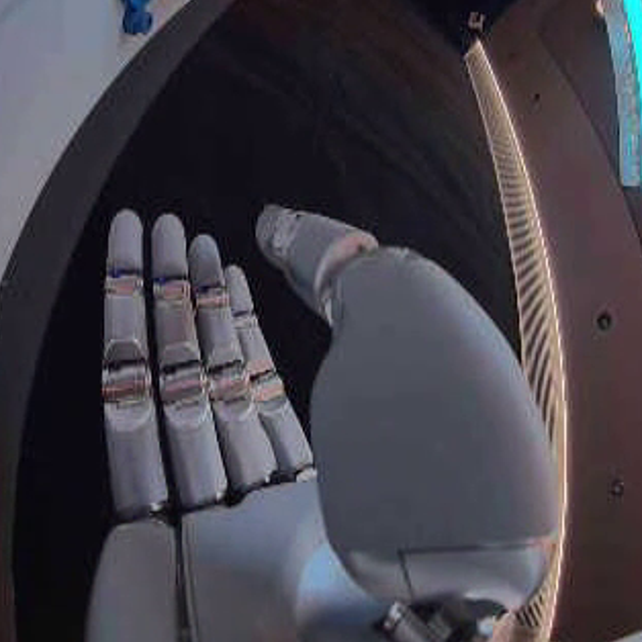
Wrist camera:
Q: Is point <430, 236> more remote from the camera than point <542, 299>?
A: Nope
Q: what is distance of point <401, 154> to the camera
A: I'd estimate 109.0 cm.
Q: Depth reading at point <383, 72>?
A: It's 115.7 cm away.
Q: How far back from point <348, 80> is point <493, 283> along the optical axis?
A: About 30.9 cm further away.
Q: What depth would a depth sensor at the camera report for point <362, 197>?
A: It's 93.2 cm away.
